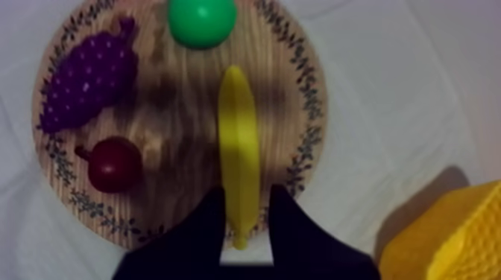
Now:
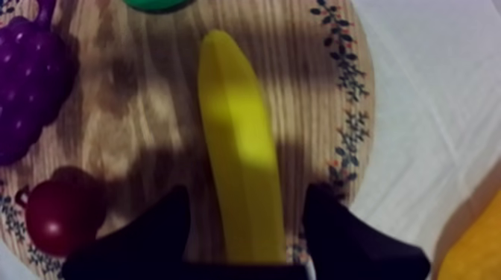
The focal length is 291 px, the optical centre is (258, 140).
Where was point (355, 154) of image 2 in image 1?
[310, 152]
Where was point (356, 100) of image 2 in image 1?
[314, 119]
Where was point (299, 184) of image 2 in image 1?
[272, 167]
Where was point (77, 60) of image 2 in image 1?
[136, 68]
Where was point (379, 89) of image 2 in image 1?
[332, 115]
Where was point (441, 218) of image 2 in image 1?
[380, 216]
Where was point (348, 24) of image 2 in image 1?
[314, 70]
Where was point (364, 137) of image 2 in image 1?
[317, 142]
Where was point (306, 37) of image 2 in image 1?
[285, 77]
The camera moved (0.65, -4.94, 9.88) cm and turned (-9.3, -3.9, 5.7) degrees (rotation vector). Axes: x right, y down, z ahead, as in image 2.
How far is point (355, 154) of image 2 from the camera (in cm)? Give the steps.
Same point in image 1: (310, 152)
Lens distortion: small
Corrected for the turn = (310, 152) rotated by (9.3, 3.9, -5.7) degrees = (330, 98)
Parallax in y = 98 - 154 = -56 px
Pixels from centre = 98 - 140 = -42 px
Depth = (focal length * move down - pixels from centre * move ahead) / parallax = (291 * (-4.94) - (-42) * 9.88) / (-56) = (-1437.54 - (-414.96)) / (-56) = -1022.58 / (-56) = 18.3 cm
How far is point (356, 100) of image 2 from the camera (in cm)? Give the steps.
Same point in image 1: (314, 119)
Lens distortion: small
Corrected for the turn = (314, 119) rotated by (9.3, 3.9, -5.7) degrees = (332, 63)
Parallax in y = 63 - 100 = -37 px
Pixels from centre = 63 - 140 = -77 px
Depth = (focal length * move down - pixels from centre * move ahead) / parallax = (291 * (-4.94) - (-77) * 9.88) / (-37) = (-1437.54 - (-760.76)) / (-37) = -676.78 / (-37) = 18.3 cm
